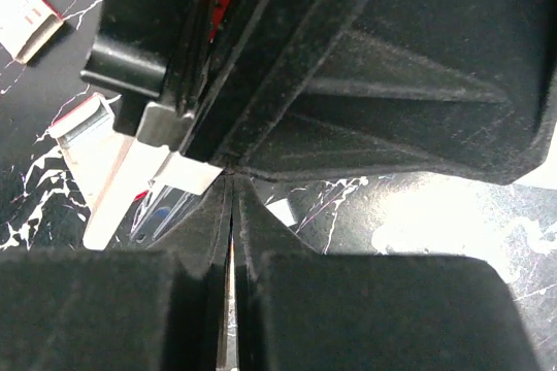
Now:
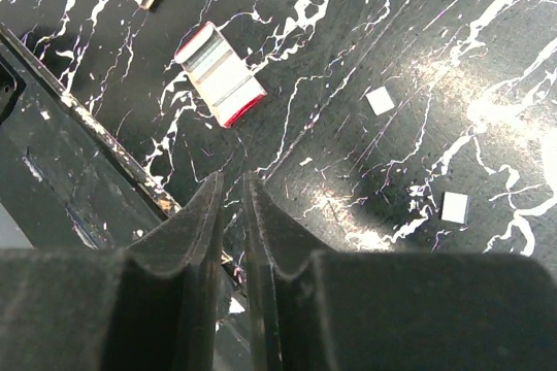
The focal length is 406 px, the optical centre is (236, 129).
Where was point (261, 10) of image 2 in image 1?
hidden
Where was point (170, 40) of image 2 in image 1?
[48, 106]
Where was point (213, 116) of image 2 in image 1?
[87, 207]
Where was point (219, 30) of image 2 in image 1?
[107, 104]
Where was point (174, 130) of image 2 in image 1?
[38, 217]
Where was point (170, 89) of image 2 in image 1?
[40, 165]
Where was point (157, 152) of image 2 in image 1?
[12, 241]
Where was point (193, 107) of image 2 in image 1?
[65, 192]
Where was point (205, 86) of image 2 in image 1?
[83, 168]
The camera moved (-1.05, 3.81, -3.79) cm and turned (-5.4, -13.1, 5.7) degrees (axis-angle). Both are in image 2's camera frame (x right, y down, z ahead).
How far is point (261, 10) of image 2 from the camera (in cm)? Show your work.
In image 1: hidden, so can't triangulate
Depth: about 28.7 cm
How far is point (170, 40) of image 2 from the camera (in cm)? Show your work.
In image 1: (48, 106)
Lens distortion: small
Corrected for the turn = (48, 106) rotated by (5.4, 13.1, -5.7) degrees = (147, 84)
Disparity in y = 84 - 40 = 44 px
Pixels from centre = 84 - 129 = -45 px
Depth = (focal length * move down - pixels from centre * move ahead) / disparity = (406 * 3.81 - (-45) * (-3.79)) / 44 = (1546.86 - 170.55) / 44 = 1376.31 / 44 = 31.3 cm
